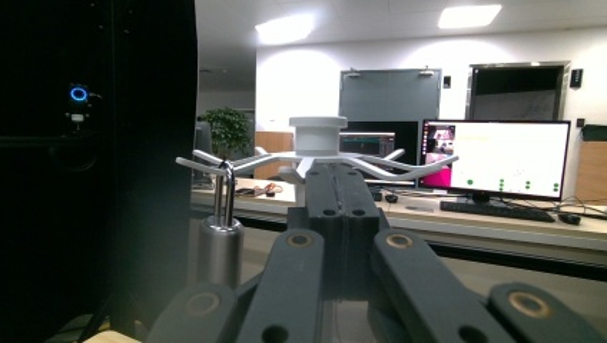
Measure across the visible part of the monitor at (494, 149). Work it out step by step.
True span ≈ 34.4 cm
Opposite edges: (493, 195), (495, 122)
Span in the image = sqrt((495 - 493)^2 + (195 - 122)^2) = 73 px
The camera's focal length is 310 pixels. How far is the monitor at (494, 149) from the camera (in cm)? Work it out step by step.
Distance = focal length * true span / span in the image = 310 * 34.4 / 73 = 146.1 cm
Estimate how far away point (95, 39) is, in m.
1.348
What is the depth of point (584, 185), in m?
3.239
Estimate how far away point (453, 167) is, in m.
1.527
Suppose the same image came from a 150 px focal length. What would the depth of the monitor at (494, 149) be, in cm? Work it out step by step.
Distance = focal length * true span / span in the image = 150 * 34.4 / 73 = 70.7 cm
